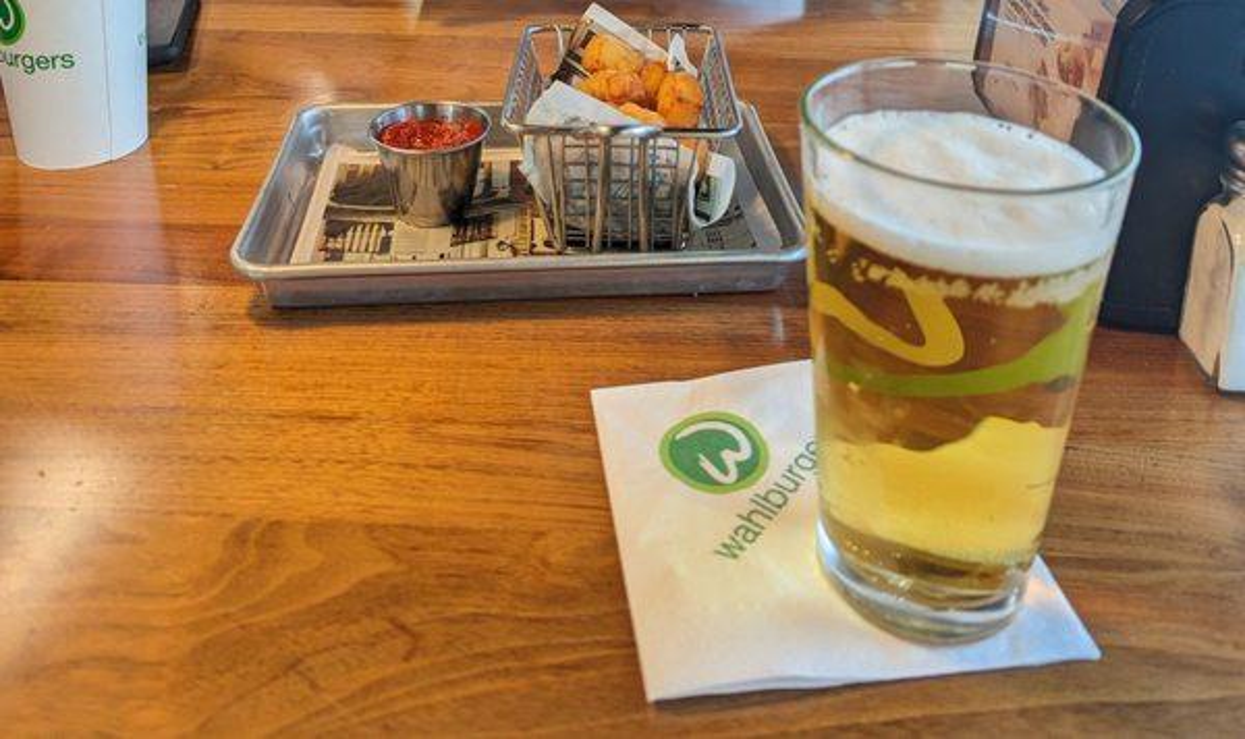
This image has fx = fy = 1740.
**Question:** real length of the white paper napkin? Report lengths in centimeters. Tell me briefly.
**Answer:** 16.1 centimeters end to end.

**Question:** Does the glass of beer at (x=951, y=324) surpass 10 centimeters in width? (yes/no)
**Answer:** no

**Question:** From where this photo was taken, how far away is the glass of beer at (x=951, y=324)? Report lengths in centimeters. Tell me briefly.
**Answer:** 45.2 centimeters.

**Question:** Tell me the width of the white paper napkin in the real world. Report lengths in centimeters. Tell me briefly.
**Answer:** Maybe 10.8 centimeters.

**Question:** What would a ruler say the glass of beer at (x=951, y=324) is, lengthwise? Report lengths in centimeters. Answer in a sentence.
**Answer:** I'd guess 15.6 centimeters.

**Question:** Work out how far the white paper napkin is from the camera's viewpoint. Report lengths in centimeters. Answer in a sentence.
**Answer:** The camera is 51.8 centimeters from the white paper napkin.

